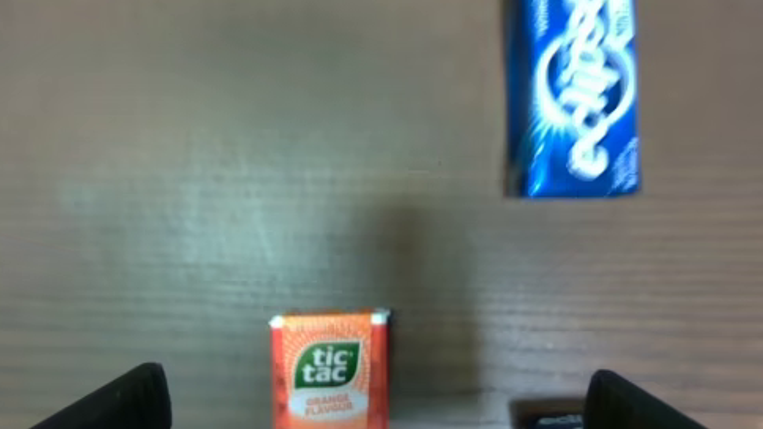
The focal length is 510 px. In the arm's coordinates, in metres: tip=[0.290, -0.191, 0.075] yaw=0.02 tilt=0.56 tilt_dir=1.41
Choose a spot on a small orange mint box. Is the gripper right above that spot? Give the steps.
Small orange mint box: pixel (330, 346)
Where the gripper would land: (355, 340)
Offset right in the picture: about -0.008 m
Offset up in the picture: about -0.002 m
Picture right, in the arm's axes = (cos(yaw), sin(yaw)) = (cos(0.02), sin(0.02)) = (1.000, 0.020)
Picture up, in the arm's axes = (-sin(yaw), cos(yaw)) = (-0.020, 1.000)
Move = offset right * picture right + offset up * picture up = -0.008 * (1.000, 0.020) + (-0.002) * (-0.020, 1.000) = (-0.008, -0.002) m
New position = tip + move = (0.290, -0.191) + (-0.008, -0.002) = (0.282, -0.193) m
Distance to move = sqrt((-0.008)^2 + (-0.002)^2) = 0.008 m
Lined up (within 0.02 m)? 0.008 < 0.02, so yes
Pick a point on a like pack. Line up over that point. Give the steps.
Like pack: pixel (571, 16)
Where the gripper would land: (355, 340)
Offset right in the picture: about 0.068 m
Offset up in the picture: about 0.106 m
Picture right, in the arm's axes = (cos(yaw), sin(yaw)) = (cos(0.02), sin(0.02)) = (1.000, 0.020)
Picture up, in the arm's axes = (-sin(yaw), cos(yaw)) = (-0.020, 1.000)
Move = offset right * picture right + offset up * picture up = 0.068 * (1.000, 0.020) + 0.106 * (-0.020, 1.000) = (0.066, 0.107) m
New position = tip + move = (0.290, -0.191) + (0.066, 0.107) = (0.356, -0.084) m
Distance to move = sqrt(0.066^2 + 0.107^2) = 0.126 m
Lined up before the move (within 0.02 m)? 0.126 >= 0.02, so no
